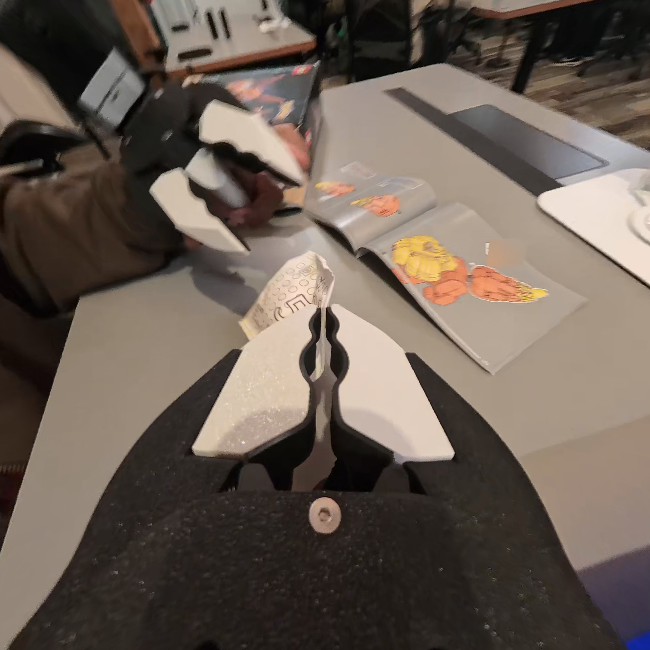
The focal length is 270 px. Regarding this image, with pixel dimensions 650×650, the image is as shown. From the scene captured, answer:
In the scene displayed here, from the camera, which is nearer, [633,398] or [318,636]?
[318,636]

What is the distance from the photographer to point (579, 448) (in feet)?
0.611

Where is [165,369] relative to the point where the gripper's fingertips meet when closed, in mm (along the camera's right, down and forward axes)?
(-149, 50, 110)

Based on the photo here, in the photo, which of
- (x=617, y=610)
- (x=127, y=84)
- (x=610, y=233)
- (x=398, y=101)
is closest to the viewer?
(x=617, y=610)

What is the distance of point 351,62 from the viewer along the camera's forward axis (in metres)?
1.950

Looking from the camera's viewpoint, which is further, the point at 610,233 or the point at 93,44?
the point at 610,233

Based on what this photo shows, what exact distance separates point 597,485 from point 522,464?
42 millimetres

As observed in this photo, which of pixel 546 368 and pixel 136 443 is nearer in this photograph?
pixel 136 443

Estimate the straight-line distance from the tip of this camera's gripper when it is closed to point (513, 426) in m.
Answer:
0.168

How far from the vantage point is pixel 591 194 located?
1.073 feet

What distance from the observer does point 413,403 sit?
0.078 meters

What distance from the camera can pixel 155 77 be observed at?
2004 mm

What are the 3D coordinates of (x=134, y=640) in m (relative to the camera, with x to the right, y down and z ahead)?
(-0.026, 0.043, 0.037)

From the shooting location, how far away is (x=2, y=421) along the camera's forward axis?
9.17 inches

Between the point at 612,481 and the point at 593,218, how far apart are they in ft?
0.920

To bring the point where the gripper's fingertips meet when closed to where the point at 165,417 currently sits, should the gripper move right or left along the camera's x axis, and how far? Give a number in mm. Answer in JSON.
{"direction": "left", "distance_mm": 42}

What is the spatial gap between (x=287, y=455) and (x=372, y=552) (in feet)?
0.099

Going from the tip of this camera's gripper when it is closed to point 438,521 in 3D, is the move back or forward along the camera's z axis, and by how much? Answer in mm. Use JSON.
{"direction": "back", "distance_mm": 95}

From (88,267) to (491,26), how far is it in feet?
19.277

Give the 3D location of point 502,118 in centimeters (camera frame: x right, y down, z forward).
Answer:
(30.6, -35.6, 47.0)

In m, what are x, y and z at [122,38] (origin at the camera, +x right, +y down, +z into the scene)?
(-2.128, -3.015, 2.869)

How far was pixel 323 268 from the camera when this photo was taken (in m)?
0.146

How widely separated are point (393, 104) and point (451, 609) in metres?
0.714

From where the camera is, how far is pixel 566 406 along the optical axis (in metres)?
0.202

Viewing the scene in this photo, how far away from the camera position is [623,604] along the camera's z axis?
0.144 m

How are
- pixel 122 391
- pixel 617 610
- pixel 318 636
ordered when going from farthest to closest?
pixel 122 391
pixel 617 610
pixel 318 636

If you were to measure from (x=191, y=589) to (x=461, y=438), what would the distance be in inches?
2.45
